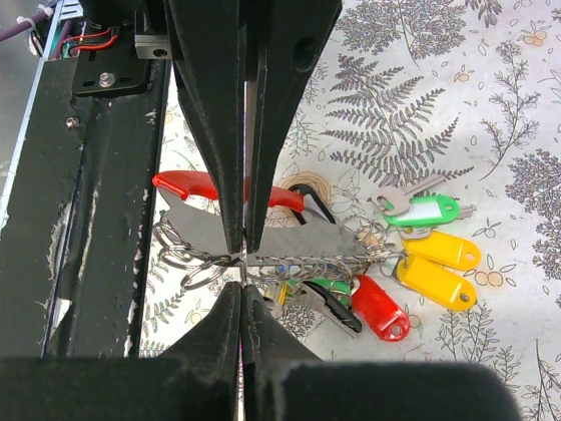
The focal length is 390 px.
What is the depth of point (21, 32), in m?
0.40
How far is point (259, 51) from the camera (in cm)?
11.8
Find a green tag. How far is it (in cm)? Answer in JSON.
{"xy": [431, 209], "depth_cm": 26.2}
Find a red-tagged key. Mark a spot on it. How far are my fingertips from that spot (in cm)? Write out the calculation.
Where the fingertips would meet: at (242, 294), depth: about 14.9 cm
Red-tagged key: at (375, 308), depth: about 23.9 cm
Ahead = object depth - fingertip depth = 23.9 - 14.9 = 9.0 cm
Right of the fingertips: about 8.1 cm
Down from the fingertips: about 2.0 cm
Distance = sqrt(ahead^2 + right^2 + down^2) = sqrt(9.0^2 + 8.1^2 + 2.0^2) = 12.3 cm
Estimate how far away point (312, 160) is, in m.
0.29
